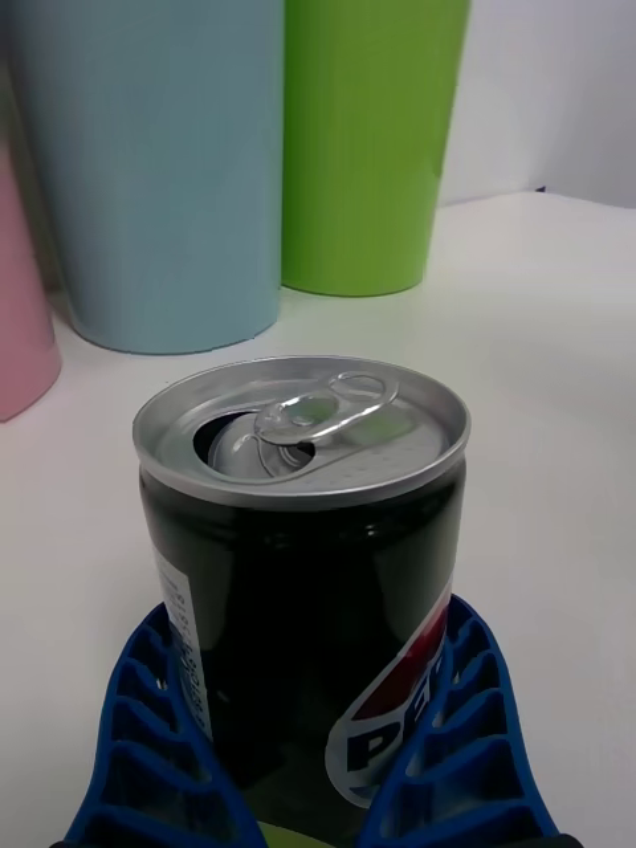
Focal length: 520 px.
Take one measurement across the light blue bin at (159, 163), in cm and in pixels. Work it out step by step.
Physical size: about 13.6 cm
Edge pixels: (40, 176), (281, 176)
Apparent size = 281 - 40 = 241 px
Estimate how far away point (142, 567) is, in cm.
19.2
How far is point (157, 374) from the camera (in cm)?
31.1
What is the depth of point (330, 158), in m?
0.359
